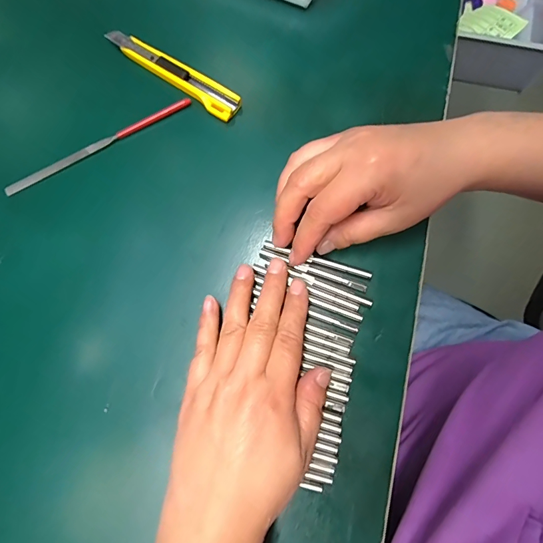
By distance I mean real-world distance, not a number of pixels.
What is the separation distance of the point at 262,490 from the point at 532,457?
14.1cm

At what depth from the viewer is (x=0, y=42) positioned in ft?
1.292

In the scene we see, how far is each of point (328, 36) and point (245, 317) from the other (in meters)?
0.258

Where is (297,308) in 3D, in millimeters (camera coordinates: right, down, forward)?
(17, 24, 241)

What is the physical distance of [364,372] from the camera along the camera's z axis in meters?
0.250

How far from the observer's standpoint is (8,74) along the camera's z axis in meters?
0.413

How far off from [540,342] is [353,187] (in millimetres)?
148

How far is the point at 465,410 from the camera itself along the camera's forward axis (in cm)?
23.8

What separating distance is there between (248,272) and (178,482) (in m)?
0.131

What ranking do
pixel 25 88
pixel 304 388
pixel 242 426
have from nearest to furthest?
pixel 242 426 → pixel 304 388 → pixel 25 88

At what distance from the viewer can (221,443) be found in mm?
199

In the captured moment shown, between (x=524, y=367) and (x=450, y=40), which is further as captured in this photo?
(x=450, y=40)

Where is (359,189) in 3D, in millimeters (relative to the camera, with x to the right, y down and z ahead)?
(51, -48, 217)

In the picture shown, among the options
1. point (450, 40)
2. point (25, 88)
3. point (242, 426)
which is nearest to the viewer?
point (242, 426)

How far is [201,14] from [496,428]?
0.405 metres

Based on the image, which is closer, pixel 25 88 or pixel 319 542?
pixel 319 542

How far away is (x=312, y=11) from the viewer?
0.323 m

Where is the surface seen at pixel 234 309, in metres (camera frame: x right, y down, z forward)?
(-0.024, 0.024, 0.243)

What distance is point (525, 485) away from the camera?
18.8cm

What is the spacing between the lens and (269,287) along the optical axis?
9.67 inches

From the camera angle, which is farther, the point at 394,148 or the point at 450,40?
the point at 450,40

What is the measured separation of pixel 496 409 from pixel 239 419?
151 millimetres

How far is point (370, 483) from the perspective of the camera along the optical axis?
0.764 feet
